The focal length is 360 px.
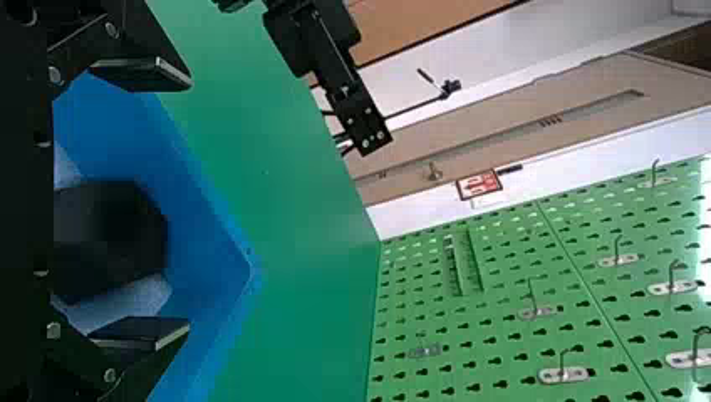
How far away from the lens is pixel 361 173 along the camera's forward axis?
6.950ft

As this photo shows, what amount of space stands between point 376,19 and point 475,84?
964 mm

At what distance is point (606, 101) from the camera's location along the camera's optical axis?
1734 millimetres

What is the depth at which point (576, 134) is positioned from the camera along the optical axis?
1.571 m

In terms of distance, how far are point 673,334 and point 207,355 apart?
776mm

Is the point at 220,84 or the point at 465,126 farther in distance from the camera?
the point at 465,126

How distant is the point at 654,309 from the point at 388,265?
0.638 meters

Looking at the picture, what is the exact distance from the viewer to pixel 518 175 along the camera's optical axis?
4.860 feet

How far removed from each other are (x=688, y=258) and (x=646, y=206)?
198 mm

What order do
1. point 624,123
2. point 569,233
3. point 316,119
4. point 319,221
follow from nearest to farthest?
point 319,221 < point 569,233 < point 316,119 < point 624,123

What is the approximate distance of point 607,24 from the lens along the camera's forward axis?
8.260ft

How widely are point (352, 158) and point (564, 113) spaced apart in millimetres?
1191

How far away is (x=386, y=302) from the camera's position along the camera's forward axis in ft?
3.200

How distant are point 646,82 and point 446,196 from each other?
1.179 meters

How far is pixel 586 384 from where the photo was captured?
0.615 meters

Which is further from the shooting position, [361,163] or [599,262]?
[361,163]

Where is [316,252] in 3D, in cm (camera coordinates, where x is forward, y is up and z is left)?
(78.0, -10.3, 8.8)

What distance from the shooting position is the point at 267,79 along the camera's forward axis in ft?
2.827

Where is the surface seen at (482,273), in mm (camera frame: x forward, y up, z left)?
(922, -178, -318)

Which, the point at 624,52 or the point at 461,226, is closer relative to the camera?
the point at 461,226

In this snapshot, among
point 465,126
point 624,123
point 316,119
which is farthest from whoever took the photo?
point 465,126

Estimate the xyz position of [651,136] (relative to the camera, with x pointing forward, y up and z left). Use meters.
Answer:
(1.361, 0.259, -1.119)

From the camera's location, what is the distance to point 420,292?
959mm
